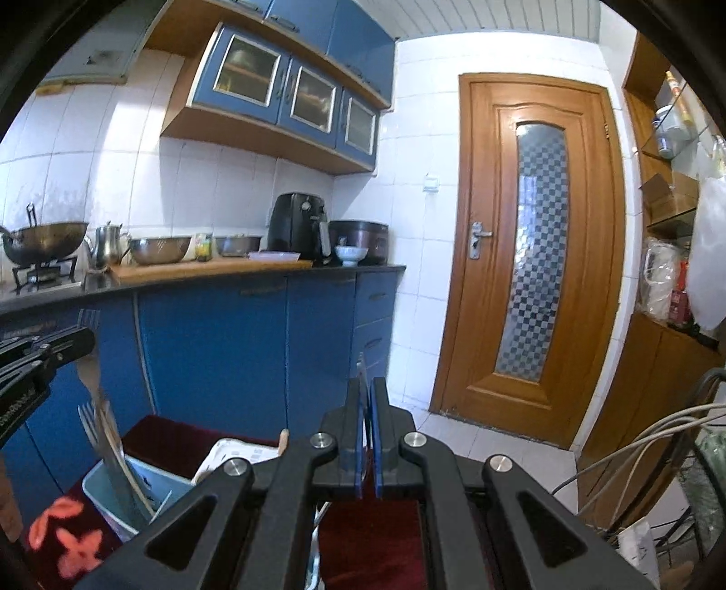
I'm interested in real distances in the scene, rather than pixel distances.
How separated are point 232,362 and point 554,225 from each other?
1.417m

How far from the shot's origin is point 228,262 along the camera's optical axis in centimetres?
72.0

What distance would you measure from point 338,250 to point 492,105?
114.9 centimetres

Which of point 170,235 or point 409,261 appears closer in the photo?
point 170,235

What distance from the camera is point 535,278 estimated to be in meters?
1.130

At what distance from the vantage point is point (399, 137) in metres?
1.360

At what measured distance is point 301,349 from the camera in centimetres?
97.1

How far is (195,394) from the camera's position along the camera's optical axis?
2.058 feet

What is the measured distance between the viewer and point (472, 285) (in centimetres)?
130.0

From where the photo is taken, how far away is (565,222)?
1000 mm

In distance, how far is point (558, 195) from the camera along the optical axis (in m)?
0.989

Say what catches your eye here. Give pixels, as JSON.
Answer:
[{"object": "fork", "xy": [93, 378]}]

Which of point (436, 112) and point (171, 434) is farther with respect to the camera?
point (436, 112)

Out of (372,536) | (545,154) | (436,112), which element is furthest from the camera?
(436,112)

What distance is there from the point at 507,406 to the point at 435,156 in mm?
1382

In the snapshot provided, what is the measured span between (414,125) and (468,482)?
1693 mm

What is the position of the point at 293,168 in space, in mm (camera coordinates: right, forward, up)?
(-386, 1346, 809)

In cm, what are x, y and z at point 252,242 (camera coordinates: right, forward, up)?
(-43.0, 98.9, 28.1)
